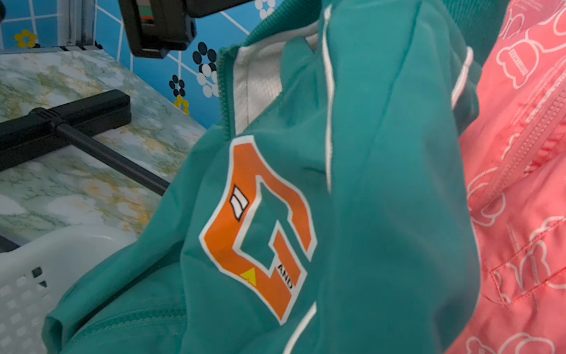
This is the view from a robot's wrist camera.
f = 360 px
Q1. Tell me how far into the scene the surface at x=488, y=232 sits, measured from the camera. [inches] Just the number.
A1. 8.2

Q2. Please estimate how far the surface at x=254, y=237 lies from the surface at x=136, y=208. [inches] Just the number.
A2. 15.7

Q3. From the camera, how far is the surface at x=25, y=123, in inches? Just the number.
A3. 21.8

